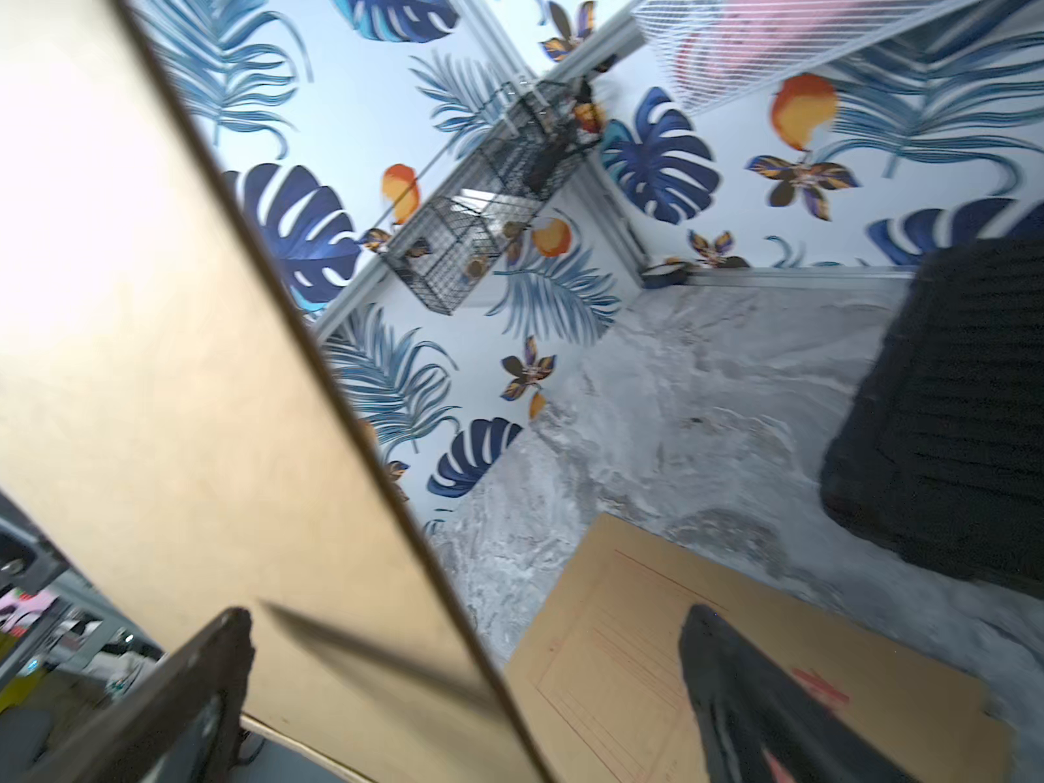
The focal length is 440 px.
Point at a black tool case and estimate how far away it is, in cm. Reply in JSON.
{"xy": [969, 463], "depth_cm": 30.5}
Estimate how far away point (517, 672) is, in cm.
52.0
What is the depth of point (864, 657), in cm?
33.1
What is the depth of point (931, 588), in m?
0.332
